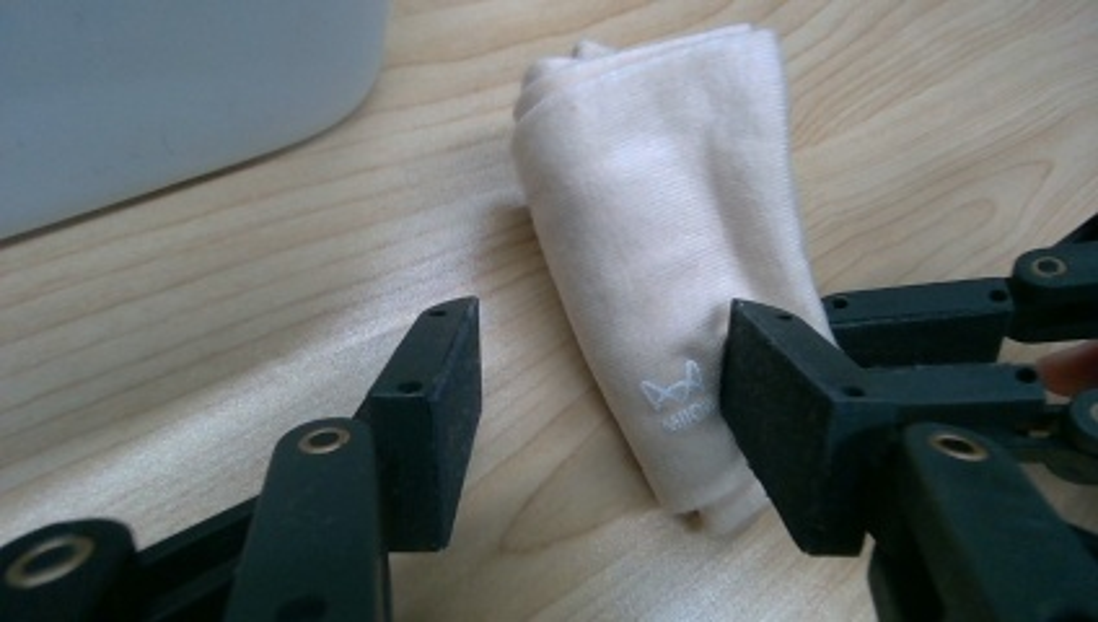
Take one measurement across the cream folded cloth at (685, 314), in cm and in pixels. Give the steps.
Physical span ~ 9.6 cm
Edges: (636, 48), (727, 535)
Span in the image = sqrt((727 - 636)**2 + (535 - 48)**2) = 495 px
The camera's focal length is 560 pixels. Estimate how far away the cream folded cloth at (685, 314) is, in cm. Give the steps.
Depth = focal length * physical span / span in the image = 560 * 9.6 / 495 = 10.9 cm
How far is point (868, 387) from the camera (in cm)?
6.7
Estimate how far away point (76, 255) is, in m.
0.103
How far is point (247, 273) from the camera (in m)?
0.111
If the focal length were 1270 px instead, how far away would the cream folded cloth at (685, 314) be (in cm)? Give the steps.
Depth = focal length * physical span / span in the image = 1270 * 9.6 / 495 = 24.6 cm
